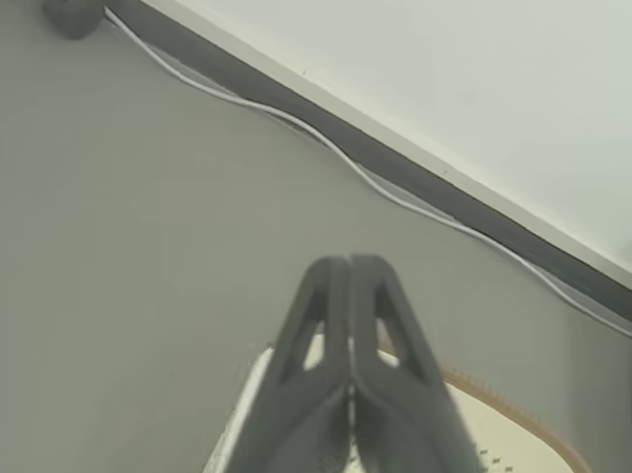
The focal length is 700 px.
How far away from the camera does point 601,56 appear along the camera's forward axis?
28.60 inches

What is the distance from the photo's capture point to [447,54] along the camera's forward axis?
0.78 m

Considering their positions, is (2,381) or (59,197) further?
(59,197)

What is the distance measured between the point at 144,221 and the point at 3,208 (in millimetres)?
124

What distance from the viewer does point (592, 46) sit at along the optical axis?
72.3 cm

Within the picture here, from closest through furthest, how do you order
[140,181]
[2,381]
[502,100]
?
[2,381]
[140,181]
[502,100]

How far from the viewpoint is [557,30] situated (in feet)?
2.37

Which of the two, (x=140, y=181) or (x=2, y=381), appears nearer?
(x=2, y=381)

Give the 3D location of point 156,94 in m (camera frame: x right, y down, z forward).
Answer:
(-0.179, -0.162, 0.802)

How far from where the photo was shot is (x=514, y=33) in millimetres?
738

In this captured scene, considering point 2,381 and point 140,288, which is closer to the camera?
point 2,381

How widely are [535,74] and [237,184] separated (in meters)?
0.35

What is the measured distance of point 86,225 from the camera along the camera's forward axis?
2.133 ft

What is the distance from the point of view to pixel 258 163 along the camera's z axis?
810 millimetres

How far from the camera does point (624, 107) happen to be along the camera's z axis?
0.76 meters

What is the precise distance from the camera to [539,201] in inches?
34.53

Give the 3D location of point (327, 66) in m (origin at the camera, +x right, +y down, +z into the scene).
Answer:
(0.016, -0.204, 0.827)

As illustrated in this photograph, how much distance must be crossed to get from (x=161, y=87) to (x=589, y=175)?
0.52 meters

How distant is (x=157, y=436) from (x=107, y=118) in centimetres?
35.3

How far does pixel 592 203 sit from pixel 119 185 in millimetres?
567

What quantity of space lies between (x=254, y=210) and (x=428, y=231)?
0.24 m

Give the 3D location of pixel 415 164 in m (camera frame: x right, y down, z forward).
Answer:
(0.129, -0.093, 0.877)

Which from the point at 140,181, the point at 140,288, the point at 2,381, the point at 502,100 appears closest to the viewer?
the point at 2,381
